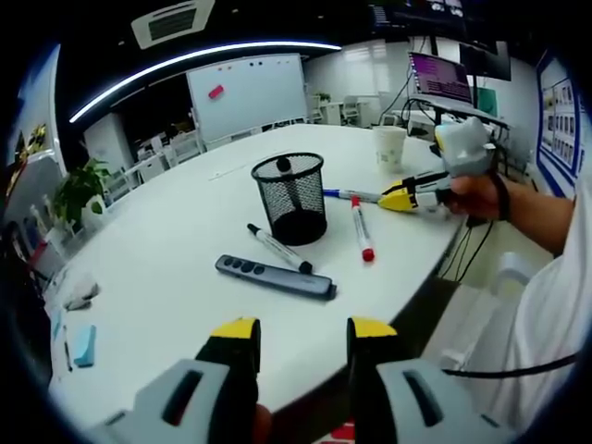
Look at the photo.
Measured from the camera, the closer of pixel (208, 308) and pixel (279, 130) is pixel (208, 308).
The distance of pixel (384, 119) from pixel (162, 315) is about 261.2 centimeters.
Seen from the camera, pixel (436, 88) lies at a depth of 54.1 centimeters.
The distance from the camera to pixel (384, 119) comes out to 201.7 centimeters.
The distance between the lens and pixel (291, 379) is 12.3 centimeters.
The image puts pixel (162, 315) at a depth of 18.1 centimeters.
